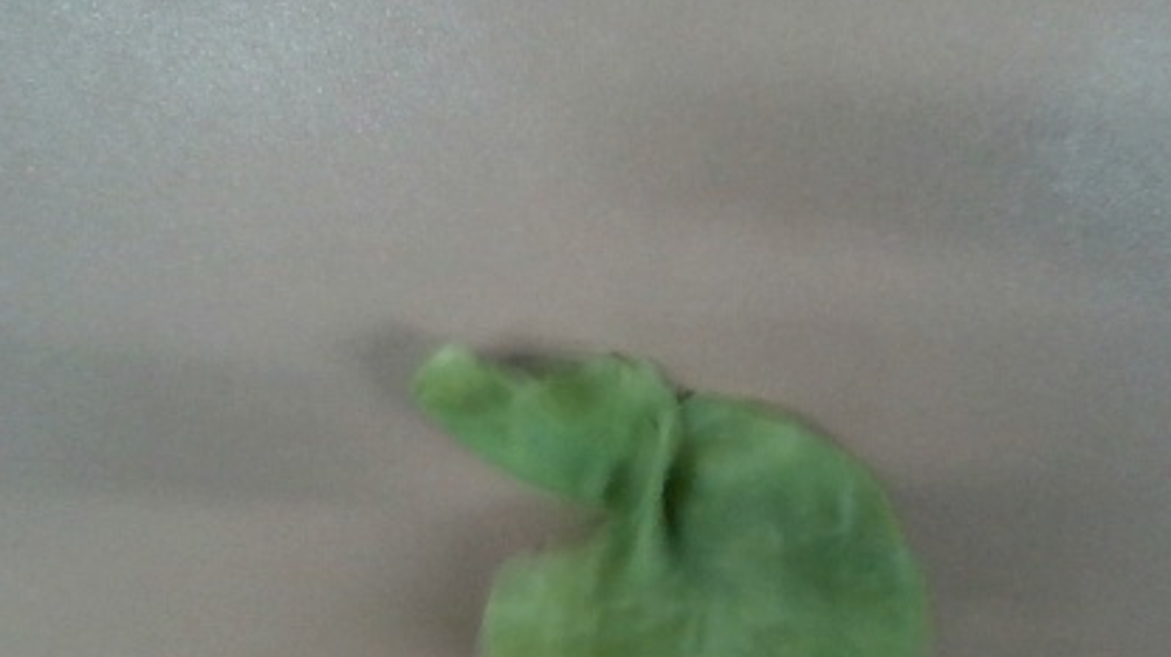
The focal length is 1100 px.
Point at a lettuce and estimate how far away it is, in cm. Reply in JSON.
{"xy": [695, 573], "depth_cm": 28.5}
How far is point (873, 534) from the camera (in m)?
0.29
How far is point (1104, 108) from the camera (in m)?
0.26
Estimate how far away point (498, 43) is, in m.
0.25
